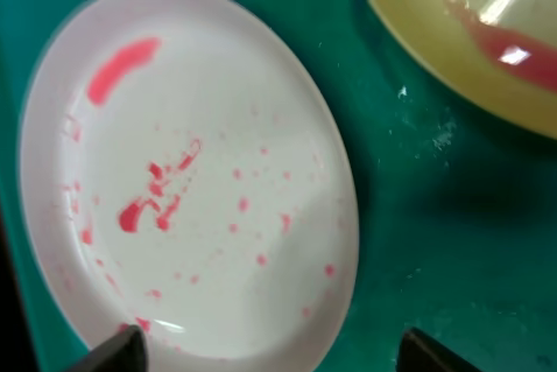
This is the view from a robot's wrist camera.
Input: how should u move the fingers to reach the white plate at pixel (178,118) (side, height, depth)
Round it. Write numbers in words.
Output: Left by two inches, up by one inch, forward by four inches
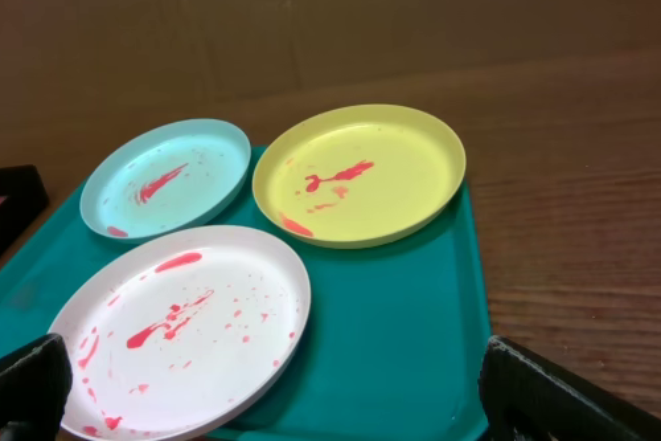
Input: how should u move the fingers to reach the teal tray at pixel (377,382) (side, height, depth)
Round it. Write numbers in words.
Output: Right by two inches, down by five inches, forward by four inches
